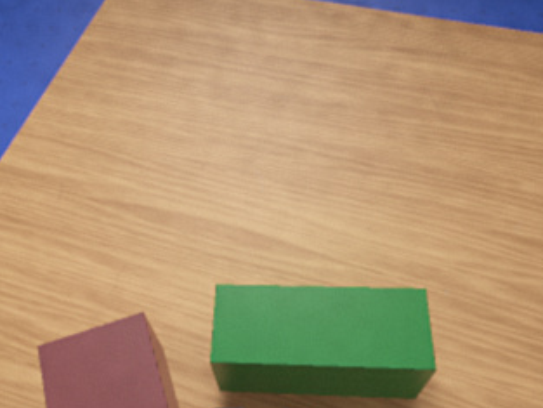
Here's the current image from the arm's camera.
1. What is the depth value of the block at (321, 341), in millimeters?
Maybe 224 mm.
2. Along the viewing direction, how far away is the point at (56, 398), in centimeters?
Looks like 20.8 cm.
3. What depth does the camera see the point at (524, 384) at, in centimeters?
I'd estimate 25.6 cm.
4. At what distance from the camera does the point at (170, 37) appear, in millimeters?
Around 381 mm.
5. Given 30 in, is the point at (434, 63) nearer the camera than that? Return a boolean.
true
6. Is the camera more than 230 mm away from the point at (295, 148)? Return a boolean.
true
